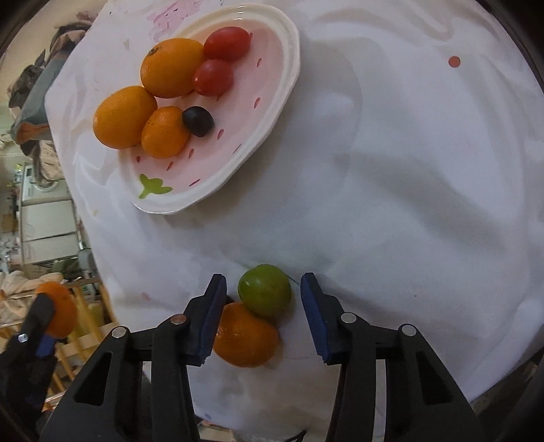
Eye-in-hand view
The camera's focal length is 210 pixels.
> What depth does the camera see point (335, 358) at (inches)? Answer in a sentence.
In this image, the depth of point (335, 358) is roughly 2.5 inches.
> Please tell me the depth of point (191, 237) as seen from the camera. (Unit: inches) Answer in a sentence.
From where the picture was taken, point (191, 237) is about 5.9 inches away.
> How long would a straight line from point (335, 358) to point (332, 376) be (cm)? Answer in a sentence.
Point (335, 358) and point (332, 376) sit about 6.1 centimeters from each other.
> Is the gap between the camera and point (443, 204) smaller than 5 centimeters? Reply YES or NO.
NO.
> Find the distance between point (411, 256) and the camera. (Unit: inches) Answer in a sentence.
Relative to the camera, point (411, 256) sits at a depth of 3.1 inches.
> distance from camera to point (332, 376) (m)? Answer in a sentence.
The camera sees point (332, 376) at a depth of 0.101 meters.
